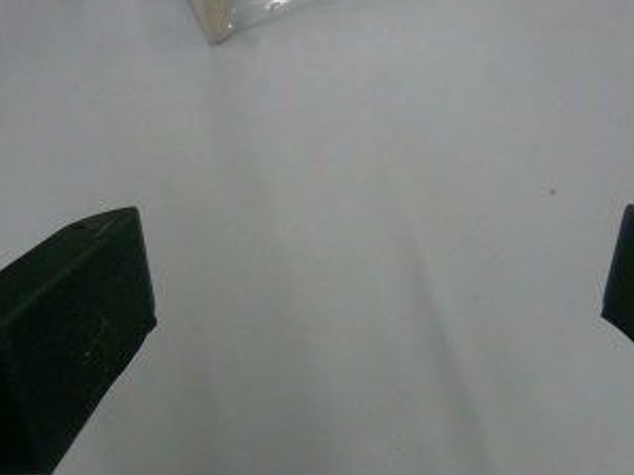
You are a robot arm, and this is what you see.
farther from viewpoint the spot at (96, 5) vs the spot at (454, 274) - The spot at (96, 5).
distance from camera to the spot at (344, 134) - 0.217 metres.
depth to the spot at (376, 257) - 0.203 metres.
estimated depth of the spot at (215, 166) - 0.222 metres.
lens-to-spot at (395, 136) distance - 0.214 metres.
